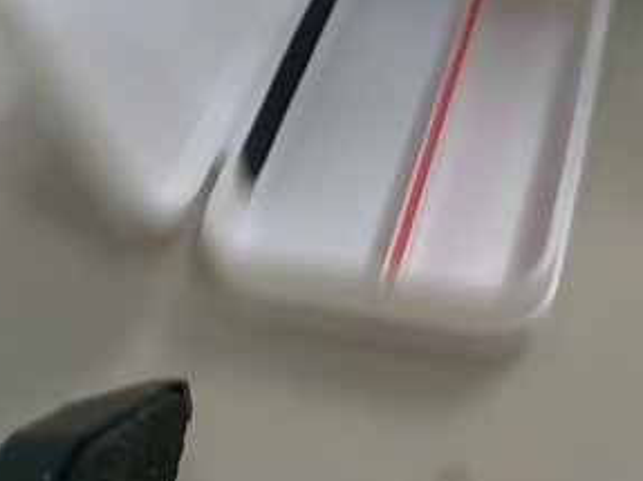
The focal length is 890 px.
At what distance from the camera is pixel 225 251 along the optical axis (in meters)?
0.26

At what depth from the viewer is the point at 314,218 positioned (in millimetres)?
268

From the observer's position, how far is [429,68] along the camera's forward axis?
0.30m

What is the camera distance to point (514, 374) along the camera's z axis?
230 mm

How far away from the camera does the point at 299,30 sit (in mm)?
306

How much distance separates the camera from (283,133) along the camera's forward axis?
290 mm

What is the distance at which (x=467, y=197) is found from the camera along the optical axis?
26.4 centimetres
